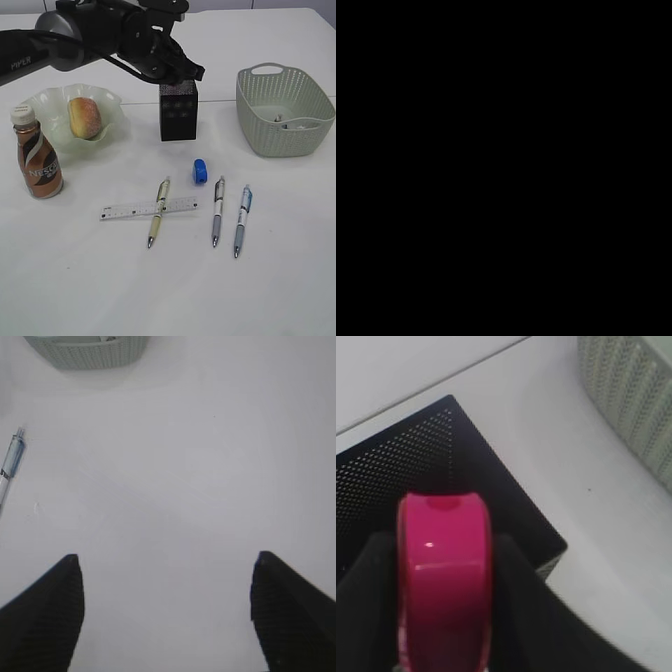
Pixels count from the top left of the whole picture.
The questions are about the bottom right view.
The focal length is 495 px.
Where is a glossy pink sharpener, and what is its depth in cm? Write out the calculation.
Position in the image: (445, 602)
Endpoints: (397, 594), (492, 595)
Size in the image = √((492 - 397)² + (595 - 594)²) = 95 px
True size ≈ 2.0 cm
Distance from the camera = focal length × true size / size in the image = 495 × 2.0 / 95 = 10.4 cm
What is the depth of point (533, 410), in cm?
30.9
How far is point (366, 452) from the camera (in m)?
0.184
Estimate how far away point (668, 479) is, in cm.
26.2
